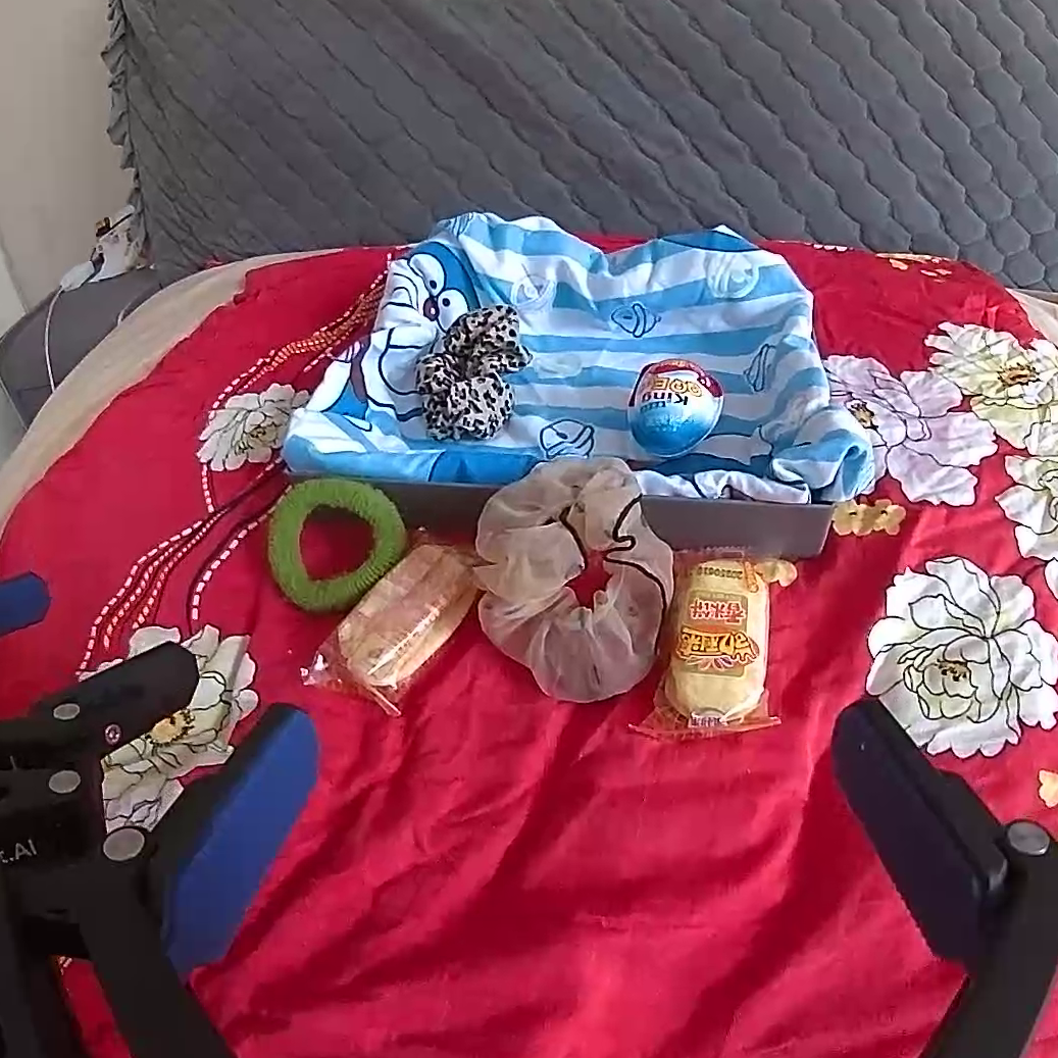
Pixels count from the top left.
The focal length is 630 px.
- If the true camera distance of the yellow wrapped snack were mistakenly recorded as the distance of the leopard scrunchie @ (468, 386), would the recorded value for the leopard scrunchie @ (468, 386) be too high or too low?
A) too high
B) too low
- B
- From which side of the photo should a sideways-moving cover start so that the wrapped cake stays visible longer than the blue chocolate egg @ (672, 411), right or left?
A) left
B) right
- B
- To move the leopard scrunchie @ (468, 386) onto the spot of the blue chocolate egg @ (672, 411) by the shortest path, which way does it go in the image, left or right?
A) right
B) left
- A
